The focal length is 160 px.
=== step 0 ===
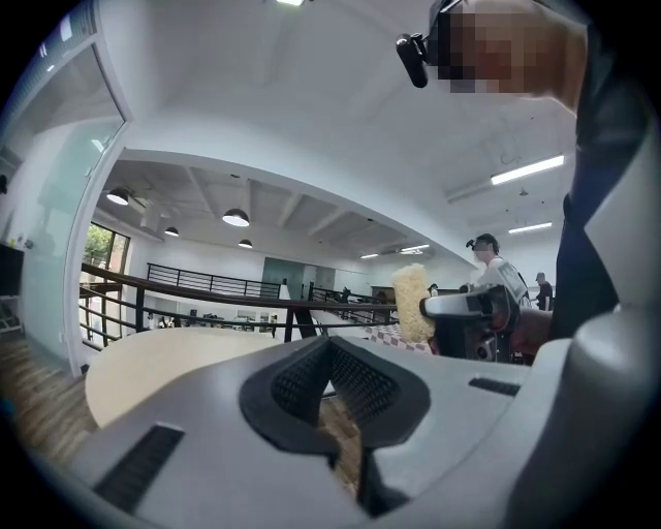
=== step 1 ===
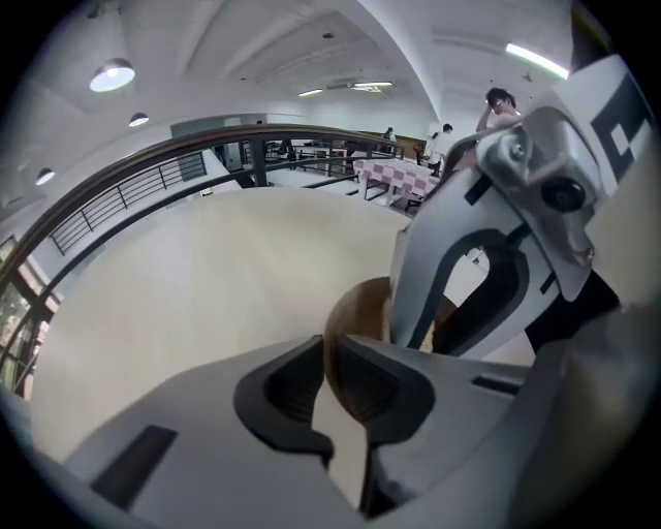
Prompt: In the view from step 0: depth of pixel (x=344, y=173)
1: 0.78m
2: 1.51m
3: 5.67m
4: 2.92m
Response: 2

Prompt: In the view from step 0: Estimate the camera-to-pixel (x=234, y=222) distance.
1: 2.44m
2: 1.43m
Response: 1

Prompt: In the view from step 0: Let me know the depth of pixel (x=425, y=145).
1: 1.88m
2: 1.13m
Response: 1

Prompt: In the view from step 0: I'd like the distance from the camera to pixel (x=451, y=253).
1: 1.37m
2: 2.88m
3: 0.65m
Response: 2

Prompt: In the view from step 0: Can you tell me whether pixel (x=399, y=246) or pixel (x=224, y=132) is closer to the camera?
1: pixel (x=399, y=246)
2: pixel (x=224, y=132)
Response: 2

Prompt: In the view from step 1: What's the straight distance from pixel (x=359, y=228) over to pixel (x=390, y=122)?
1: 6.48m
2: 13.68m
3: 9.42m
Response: 1

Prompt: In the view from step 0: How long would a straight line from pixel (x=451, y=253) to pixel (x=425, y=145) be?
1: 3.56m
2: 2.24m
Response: 2

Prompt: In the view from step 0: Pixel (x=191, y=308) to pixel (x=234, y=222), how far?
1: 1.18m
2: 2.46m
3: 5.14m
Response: 3

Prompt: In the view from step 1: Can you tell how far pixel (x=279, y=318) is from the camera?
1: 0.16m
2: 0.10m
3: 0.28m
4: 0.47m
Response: 1

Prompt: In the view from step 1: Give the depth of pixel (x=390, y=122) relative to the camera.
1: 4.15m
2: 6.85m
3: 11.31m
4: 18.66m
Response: 1

